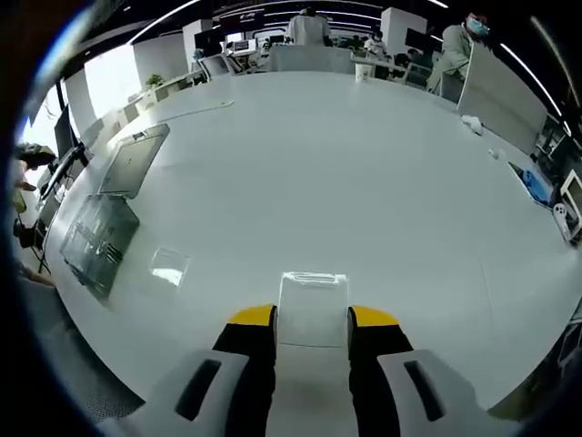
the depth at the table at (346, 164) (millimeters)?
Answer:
235 mm.
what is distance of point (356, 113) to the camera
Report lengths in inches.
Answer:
14.2 in.
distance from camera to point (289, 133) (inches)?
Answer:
11.4 in.
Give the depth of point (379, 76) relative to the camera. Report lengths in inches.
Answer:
80.2 in.
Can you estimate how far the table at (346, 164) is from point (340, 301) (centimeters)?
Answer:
17.0 cm.
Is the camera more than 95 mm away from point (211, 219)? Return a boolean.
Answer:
True
